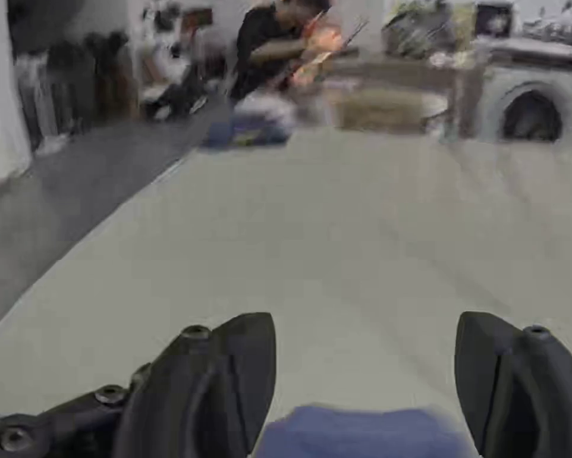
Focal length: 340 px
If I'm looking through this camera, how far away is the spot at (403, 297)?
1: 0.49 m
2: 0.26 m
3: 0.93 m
1
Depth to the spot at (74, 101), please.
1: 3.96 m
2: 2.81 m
1
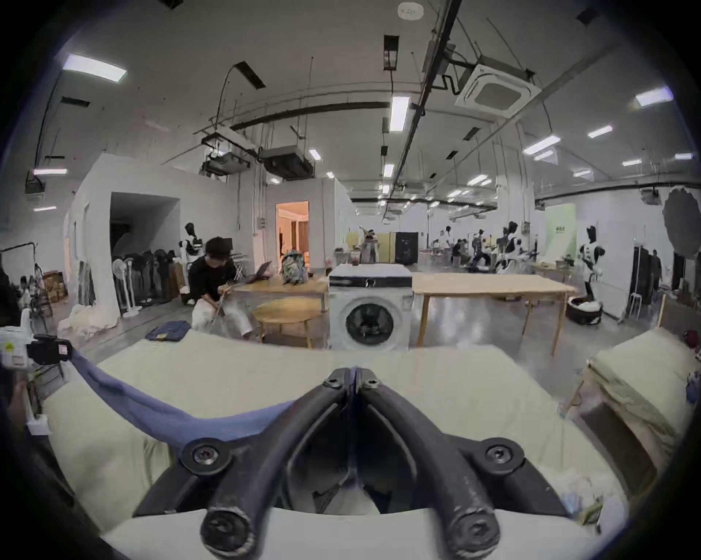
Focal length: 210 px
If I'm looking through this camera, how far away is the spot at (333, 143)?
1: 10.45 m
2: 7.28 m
2
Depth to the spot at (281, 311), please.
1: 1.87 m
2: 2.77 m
1
